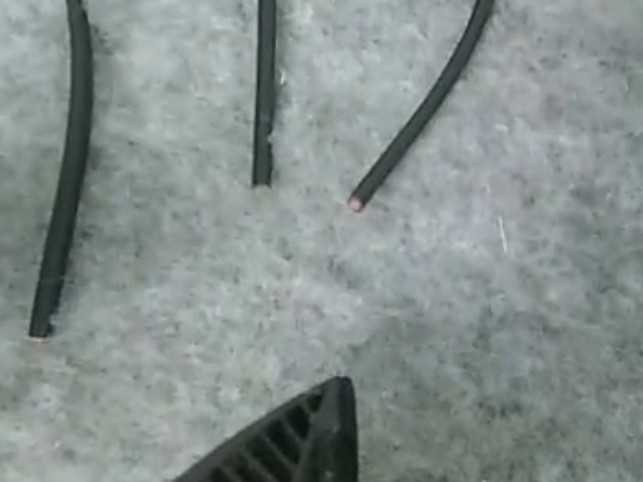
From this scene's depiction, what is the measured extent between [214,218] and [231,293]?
1.4cm

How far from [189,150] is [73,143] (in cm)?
2.0

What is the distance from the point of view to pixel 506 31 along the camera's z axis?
0.170 meters

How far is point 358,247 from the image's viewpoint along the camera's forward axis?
6.22 inches

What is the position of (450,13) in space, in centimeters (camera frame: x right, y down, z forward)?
(2.7, -4.7, 17.0)

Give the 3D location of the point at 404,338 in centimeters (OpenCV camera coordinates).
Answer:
(1.6, 1.9, 15.5)

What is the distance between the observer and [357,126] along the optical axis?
16.3 centimetres

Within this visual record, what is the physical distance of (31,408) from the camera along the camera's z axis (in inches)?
5.84

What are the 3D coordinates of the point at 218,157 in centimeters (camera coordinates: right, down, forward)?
(-1.9, -1.6, 16.0)

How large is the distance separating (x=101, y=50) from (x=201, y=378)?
65 millimetres

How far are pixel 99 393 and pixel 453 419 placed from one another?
2.50 inches

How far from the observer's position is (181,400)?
15.0cm

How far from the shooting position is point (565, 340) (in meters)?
0.156

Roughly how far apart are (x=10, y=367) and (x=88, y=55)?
0.058 metres

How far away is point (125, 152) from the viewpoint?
15.9 centimetres

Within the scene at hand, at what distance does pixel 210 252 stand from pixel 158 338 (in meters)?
0.018

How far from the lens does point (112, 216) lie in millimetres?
157

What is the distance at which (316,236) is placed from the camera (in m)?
0.158
